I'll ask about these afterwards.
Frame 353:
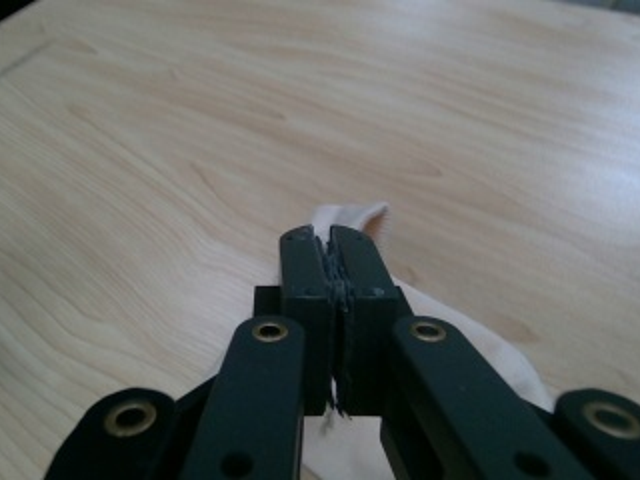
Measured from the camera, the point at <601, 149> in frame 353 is 22.6 cm away.
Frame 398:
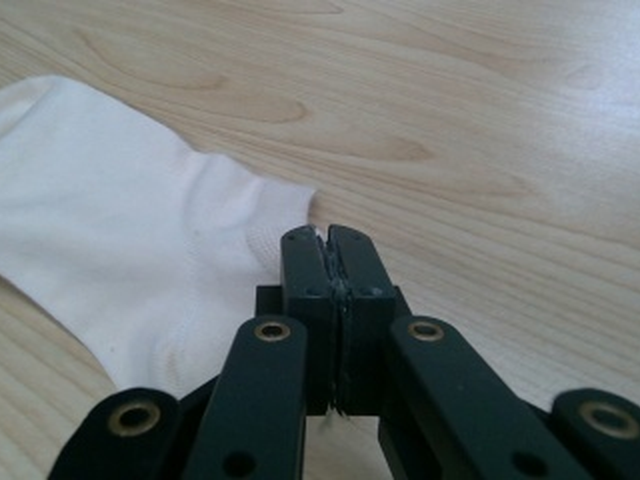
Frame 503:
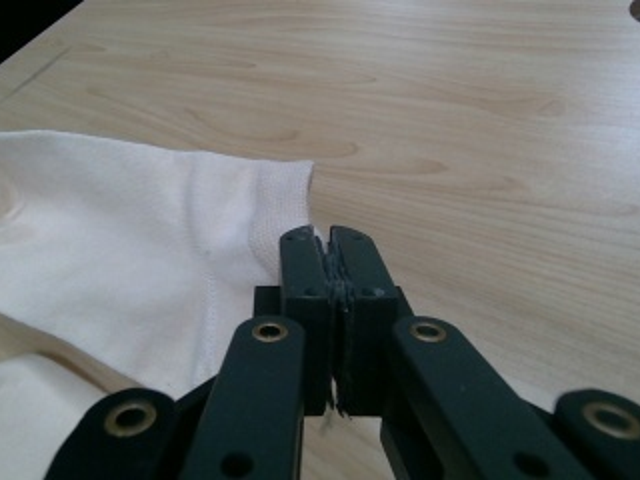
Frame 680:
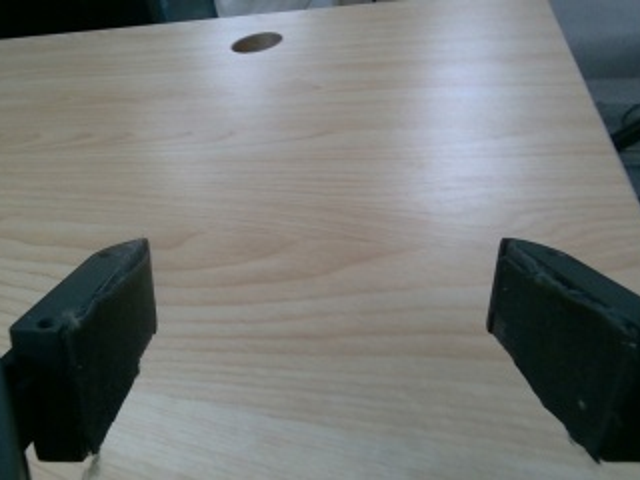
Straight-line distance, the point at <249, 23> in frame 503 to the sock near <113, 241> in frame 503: 28.2 cm.
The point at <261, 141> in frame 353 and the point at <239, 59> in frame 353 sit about 8.7 cm from each other.
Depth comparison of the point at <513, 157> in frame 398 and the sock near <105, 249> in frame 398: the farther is the point at <513, 157> in frame 398.
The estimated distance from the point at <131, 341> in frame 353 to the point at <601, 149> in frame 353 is 24.3 cm.
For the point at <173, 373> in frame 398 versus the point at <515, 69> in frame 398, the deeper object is the point at <515, 69> in frame 398.
